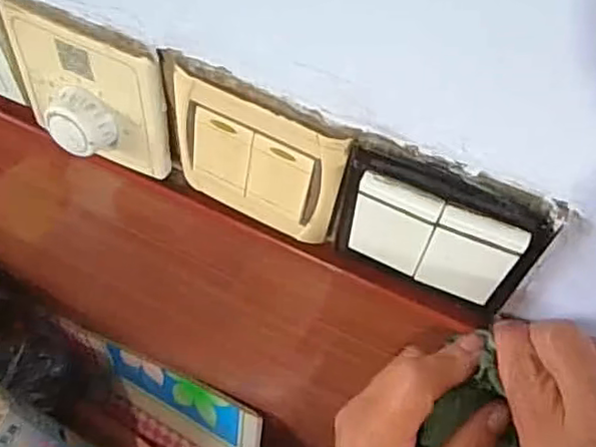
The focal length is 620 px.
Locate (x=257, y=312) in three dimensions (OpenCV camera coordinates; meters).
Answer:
(-0.029, 0.063, 0.440)

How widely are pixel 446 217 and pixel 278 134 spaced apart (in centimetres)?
7.7

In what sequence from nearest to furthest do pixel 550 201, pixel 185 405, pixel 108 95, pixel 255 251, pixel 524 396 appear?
pixel 550 201
pixel 524 396
pixel 108 95
pixel 255 251
pixel 185 405

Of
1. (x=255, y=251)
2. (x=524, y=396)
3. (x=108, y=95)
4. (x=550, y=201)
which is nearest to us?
(x=550, y=201)

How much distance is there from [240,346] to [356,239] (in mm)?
257

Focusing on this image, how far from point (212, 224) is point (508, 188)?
0.169m

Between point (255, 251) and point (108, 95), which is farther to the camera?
point (255, 251)

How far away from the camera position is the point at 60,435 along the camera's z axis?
622 mm

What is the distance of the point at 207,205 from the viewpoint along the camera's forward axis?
0.334 meters

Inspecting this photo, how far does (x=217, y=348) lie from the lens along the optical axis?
1.876 feet

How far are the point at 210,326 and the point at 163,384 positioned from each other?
0.190 meters

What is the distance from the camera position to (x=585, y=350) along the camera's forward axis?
0.251 m

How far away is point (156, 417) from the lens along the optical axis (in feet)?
2.322

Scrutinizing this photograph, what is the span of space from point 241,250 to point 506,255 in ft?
0.520

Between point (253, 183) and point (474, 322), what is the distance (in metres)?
0.127

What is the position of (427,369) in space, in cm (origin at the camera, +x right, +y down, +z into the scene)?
(5.8, 6.6, 28.3)

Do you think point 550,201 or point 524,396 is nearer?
point 550,201

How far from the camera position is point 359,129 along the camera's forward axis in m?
0.251

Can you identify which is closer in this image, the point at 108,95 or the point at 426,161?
the point at 426,161

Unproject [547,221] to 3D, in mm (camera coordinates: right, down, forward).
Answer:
(94, -1, 237)

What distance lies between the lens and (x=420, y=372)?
281 millimetres

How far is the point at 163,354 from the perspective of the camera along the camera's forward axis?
2.168ft

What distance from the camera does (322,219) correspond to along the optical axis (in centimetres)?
29.8
